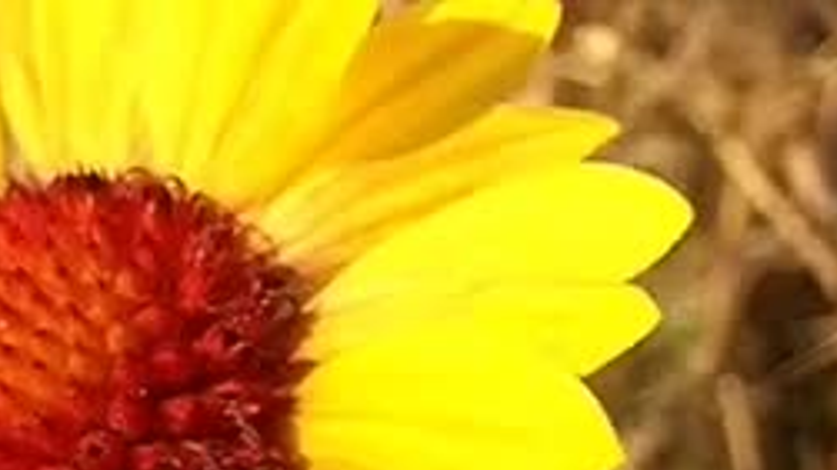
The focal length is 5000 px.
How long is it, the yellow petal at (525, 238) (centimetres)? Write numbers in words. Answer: two centimetres
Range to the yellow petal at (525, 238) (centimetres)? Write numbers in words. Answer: twenty-five centimetres
